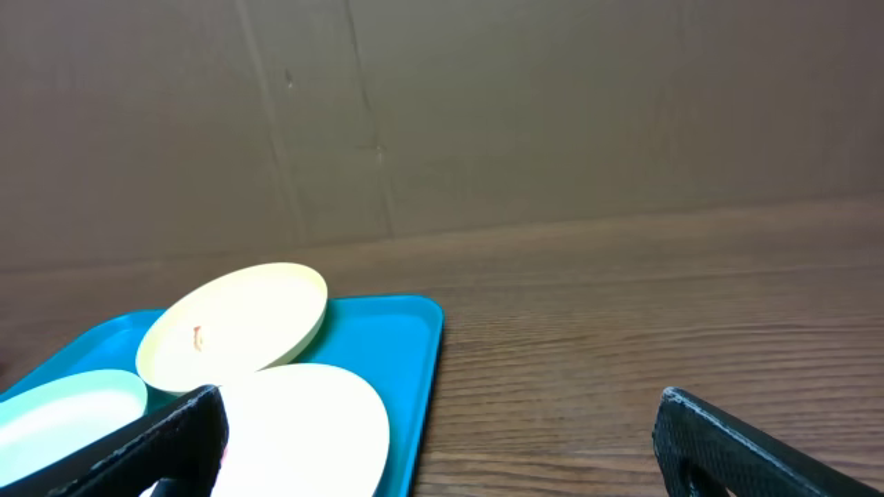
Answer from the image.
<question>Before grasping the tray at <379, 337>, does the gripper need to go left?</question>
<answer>Yes.</answer>
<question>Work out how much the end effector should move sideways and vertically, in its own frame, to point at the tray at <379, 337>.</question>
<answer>Left: 5.8 cm; down: 18.7 cm.</answer>
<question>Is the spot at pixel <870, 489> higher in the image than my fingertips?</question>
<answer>No.</answer>
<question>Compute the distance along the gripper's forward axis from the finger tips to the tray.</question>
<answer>Around 28.4 cm.</answer>
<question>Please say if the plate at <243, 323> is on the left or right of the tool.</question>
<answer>Left.</answer>
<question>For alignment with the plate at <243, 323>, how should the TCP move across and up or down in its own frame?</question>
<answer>Left: 20.7 cm; down: 19.9 cm.</answer>
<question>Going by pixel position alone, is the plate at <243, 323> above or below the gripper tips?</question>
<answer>Above.</answer>
